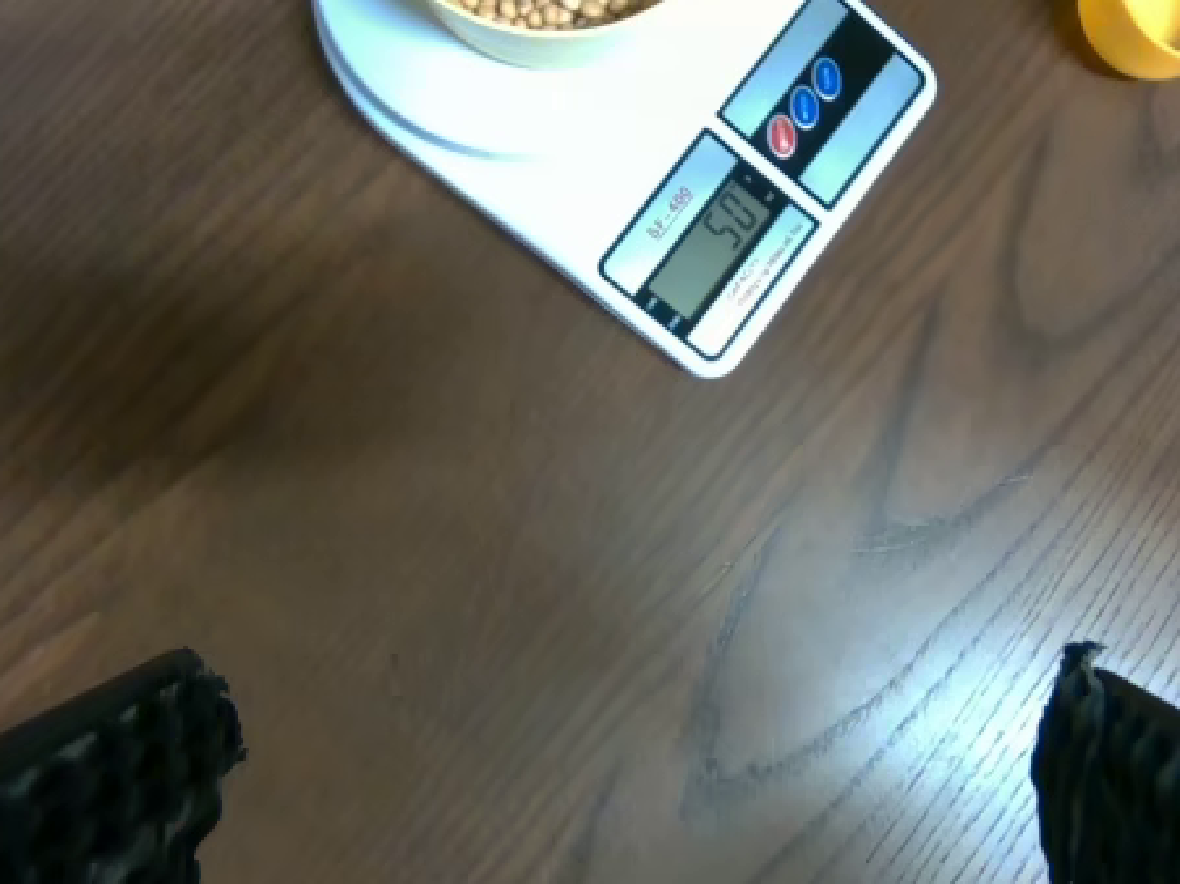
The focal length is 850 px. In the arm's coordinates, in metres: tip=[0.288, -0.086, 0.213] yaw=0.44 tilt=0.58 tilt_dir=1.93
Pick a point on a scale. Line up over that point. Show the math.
Scale: at (673, 163)
Going straight down, the gripper lands at: (606, 578)
Error right in the image ≈ 0.021 m
Error up in the image ≈ 0.149 m
Image right, in the arm's axes = (cos(yaw), sin(yaw)) = (cos(0.44), sin(0.44)) = (0.905, 0.426)
Image up, in the arm's axes = (-sin(yaw), cos(yaw)) = (-0.426, 0.905)
Move = error right × image right + error up × image up = 0.021 × (0.905, 0.426) + 0.149 × (-0.426, 0.905) = (-0.044, 0.144) m
Goal = tip + move = (0.288, -0.086) + (-0.044, 0.144) = (0.244, 0.058) m
Distance to move = √((-0.044)² + 0.144²) = 0.151 m
Lined up to begin with (within 0.02 m)? 0.151 ≥ 0.02, so no
